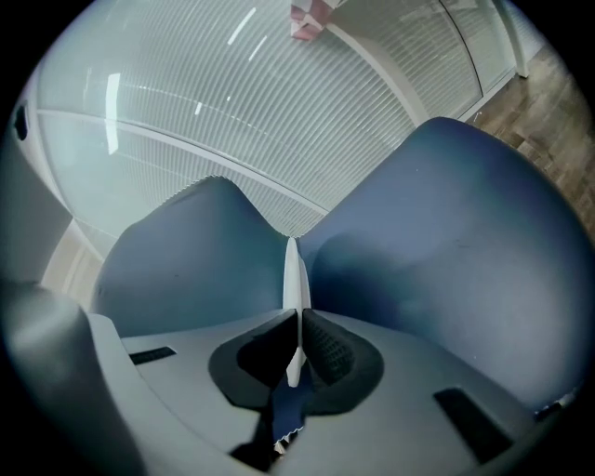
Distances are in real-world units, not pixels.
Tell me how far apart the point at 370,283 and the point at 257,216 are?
0.244m

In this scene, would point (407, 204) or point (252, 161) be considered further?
point (252, 161)

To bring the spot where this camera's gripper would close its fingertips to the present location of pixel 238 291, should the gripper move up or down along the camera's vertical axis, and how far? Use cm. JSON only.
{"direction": "down", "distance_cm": 2.5}

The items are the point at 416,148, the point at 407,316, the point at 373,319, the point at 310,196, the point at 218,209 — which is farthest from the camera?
the point at 310,196

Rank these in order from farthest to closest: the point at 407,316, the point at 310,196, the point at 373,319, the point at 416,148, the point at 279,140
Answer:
the point at 310,196
the point at 279,140
the point at 416,148
the point at 373,319
the point at 407,316

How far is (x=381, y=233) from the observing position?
0.170m

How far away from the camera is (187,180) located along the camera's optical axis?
1.818 feet

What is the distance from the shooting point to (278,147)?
509 mm

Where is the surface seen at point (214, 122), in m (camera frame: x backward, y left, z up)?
(-0.389, 0.322, 0.436)

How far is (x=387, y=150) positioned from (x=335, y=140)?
0.262 m

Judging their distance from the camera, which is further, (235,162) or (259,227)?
(235,162)

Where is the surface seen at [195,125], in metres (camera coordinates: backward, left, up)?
(-0.378, 0.402, 0.437)

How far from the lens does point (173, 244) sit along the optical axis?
0.178m

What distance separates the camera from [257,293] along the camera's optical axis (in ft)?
0.670

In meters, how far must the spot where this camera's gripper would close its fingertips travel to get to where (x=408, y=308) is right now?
0.116

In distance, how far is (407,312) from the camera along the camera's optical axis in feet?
0.363

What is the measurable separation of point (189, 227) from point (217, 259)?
0.077 meters

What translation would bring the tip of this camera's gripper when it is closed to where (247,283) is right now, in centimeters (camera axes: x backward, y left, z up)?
(-9.9, 7.4, -1.5)

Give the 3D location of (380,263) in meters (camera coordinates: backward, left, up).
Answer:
(-0.157, -0.097, -0.030)

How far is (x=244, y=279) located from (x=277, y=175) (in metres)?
0.539

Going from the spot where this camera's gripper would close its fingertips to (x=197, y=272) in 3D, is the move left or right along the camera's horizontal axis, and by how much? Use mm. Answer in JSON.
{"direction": "left", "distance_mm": 143}

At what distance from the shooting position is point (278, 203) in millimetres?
740

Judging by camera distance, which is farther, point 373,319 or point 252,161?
point 252,161

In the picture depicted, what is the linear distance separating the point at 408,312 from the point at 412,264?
50 millimetres

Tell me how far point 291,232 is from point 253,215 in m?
0.677

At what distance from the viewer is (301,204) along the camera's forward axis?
2.508ft

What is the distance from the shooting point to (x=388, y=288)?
0.137 m
